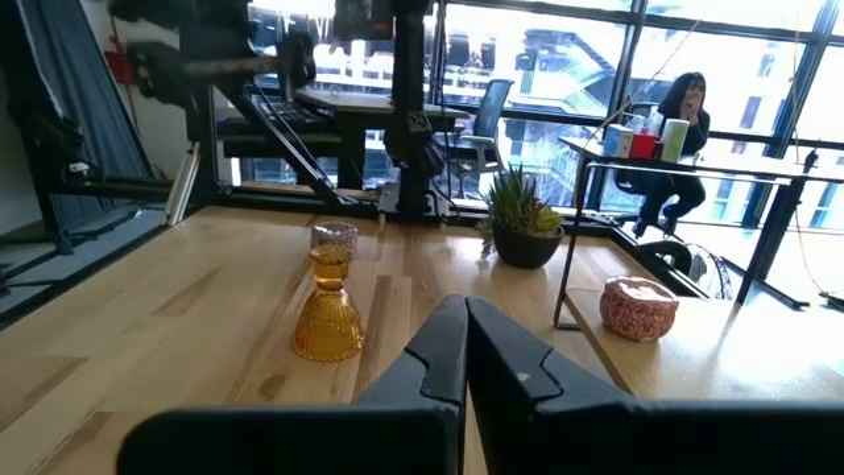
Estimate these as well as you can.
Please estimate the fingertips' distance from the amber candle stick holder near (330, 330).
Answer:
approximately 299 millimeters
